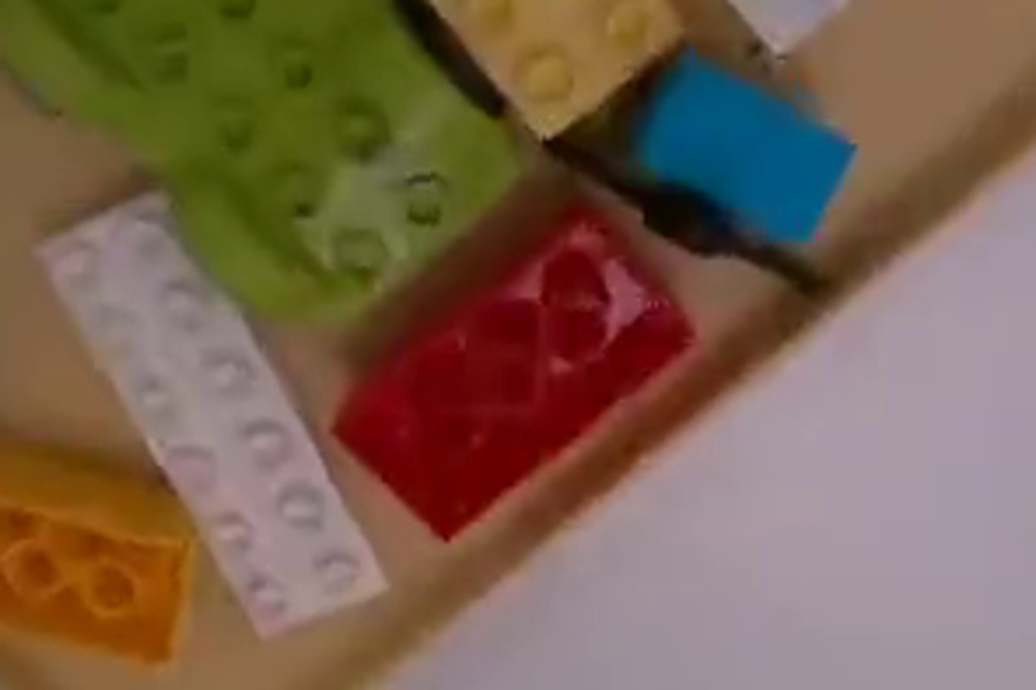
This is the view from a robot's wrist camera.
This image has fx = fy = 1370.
If this photo were flipped vertically, top to bottom, would the blue block seen at (722, 138) be on the left or right side of the red block seen at (544, 352)? -> right
Would cropping away the right half of this picture keep the blue block seen at (722, 138) in view? -> no
